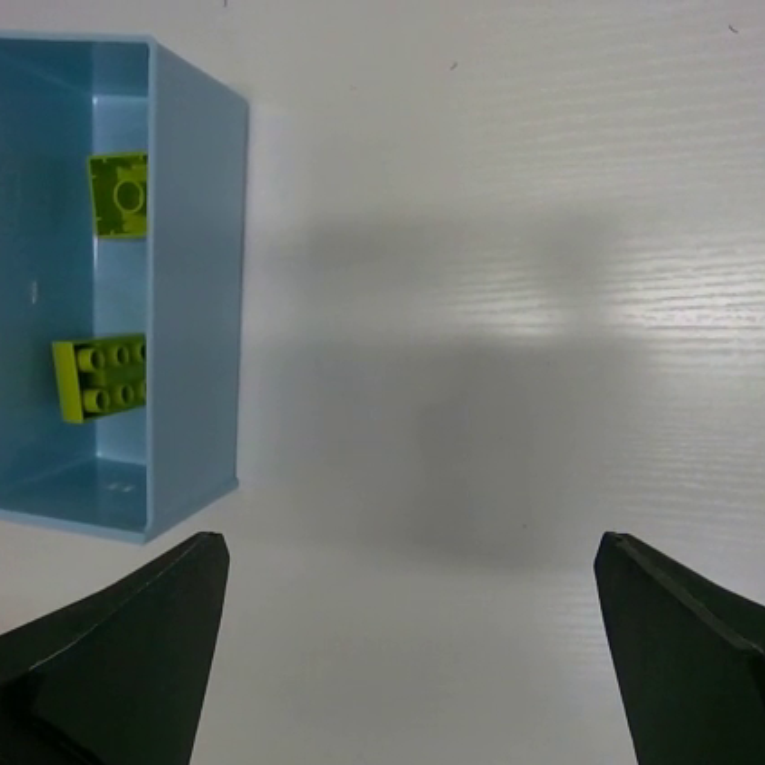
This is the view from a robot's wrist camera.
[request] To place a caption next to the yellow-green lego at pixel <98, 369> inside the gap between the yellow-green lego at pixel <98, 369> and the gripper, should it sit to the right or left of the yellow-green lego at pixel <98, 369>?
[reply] Right.
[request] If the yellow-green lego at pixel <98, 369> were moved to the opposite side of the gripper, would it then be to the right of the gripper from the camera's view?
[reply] Yes.
